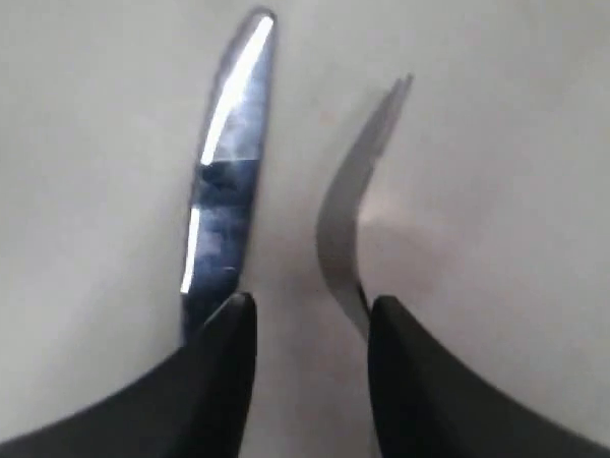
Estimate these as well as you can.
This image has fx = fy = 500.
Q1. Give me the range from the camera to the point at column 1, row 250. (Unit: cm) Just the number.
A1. 13.5

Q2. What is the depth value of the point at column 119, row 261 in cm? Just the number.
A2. 13.9

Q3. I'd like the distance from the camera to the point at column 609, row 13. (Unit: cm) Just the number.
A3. 14.9

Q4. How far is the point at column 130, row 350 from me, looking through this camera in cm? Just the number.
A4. 14.1

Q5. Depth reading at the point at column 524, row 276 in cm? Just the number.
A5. 15.1

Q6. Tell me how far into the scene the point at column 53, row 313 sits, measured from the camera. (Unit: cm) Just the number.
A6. 13.8

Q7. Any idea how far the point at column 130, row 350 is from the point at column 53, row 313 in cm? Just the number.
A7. 2.3

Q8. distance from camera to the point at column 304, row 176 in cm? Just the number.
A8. 14.2

